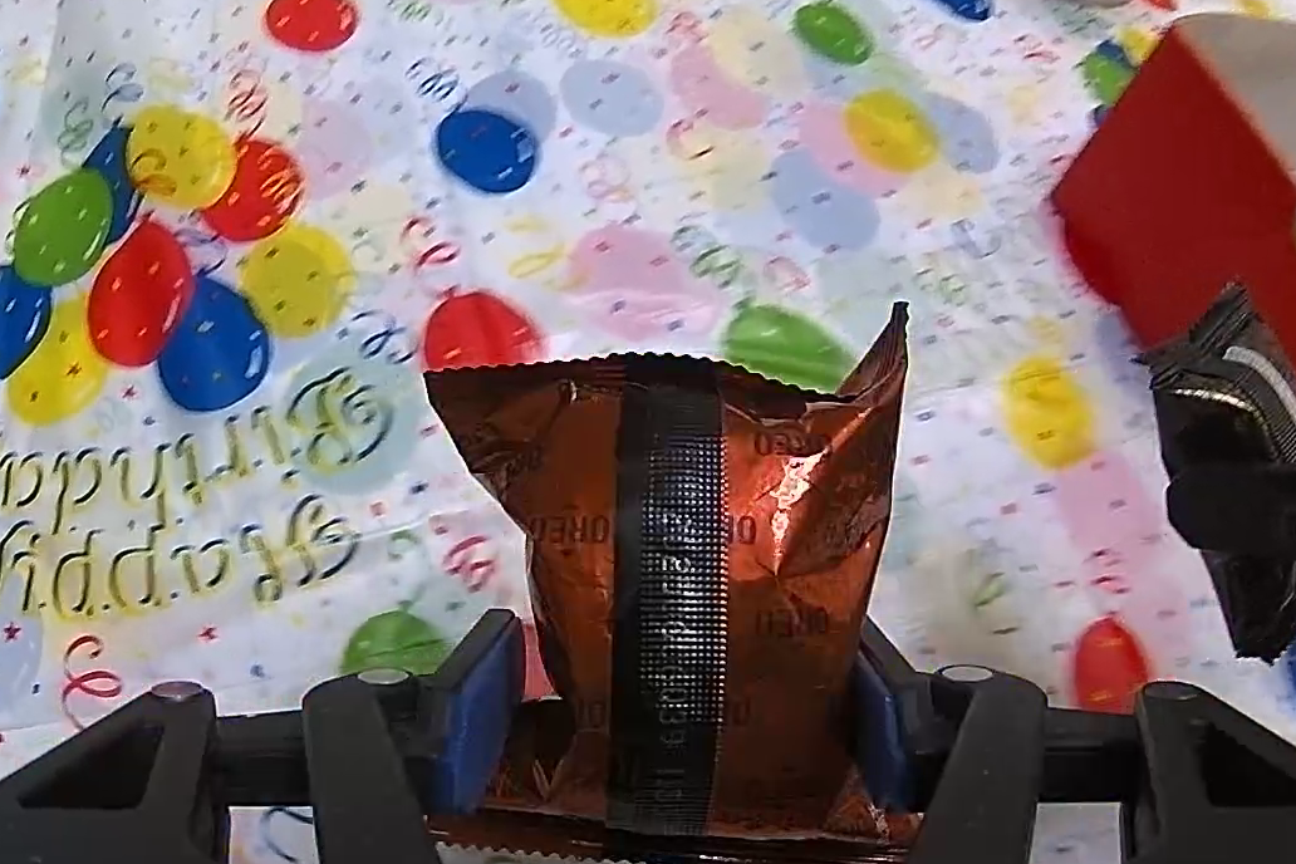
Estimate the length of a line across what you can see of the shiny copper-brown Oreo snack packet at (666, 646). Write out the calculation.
True size ~ 7.1 cm
Edge pixels: (666, 356), (666, 840)
Size in the image = 840 - 356 = 484 px
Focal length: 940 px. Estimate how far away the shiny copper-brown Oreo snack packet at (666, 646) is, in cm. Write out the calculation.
Distance from the camera = focal length * true size / size in the image = 940 * 7.1 / 484 = 13.8 cm
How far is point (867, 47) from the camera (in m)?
0.413
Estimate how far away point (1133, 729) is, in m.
0.087
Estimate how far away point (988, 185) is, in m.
0.384
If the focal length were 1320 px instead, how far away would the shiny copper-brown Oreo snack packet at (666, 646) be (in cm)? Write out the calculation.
Distance from the camera = focal length * true size / size in the image = 1320 * 7.1 / 484 = 19.4 cm
